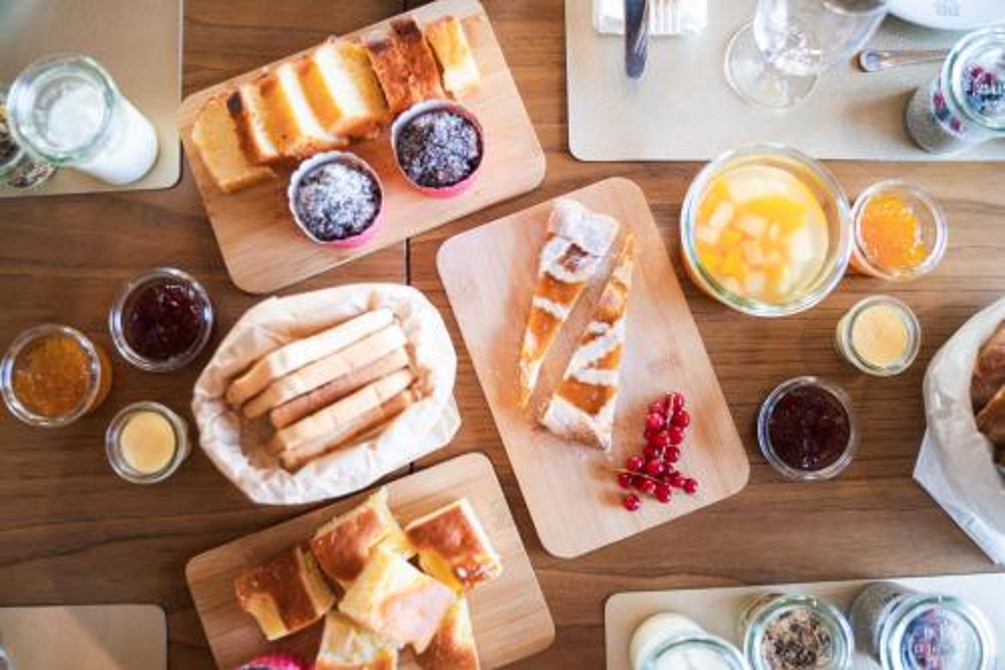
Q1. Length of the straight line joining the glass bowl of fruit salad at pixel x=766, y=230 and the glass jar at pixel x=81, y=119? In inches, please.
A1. 19.1 inches

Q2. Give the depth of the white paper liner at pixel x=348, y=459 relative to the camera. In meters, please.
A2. Its depth is about 0.862 meters.

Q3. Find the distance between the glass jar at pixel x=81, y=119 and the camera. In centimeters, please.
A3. The depth is 87.8 centimeters.

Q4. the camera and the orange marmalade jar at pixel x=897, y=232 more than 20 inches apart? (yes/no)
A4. Yes

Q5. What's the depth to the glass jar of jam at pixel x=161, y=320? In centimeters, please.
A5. About 89.5 centimeters.

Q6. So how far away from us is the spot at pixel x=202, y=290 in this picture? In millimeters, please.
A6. It's roughly 906 millimeters from the lens.

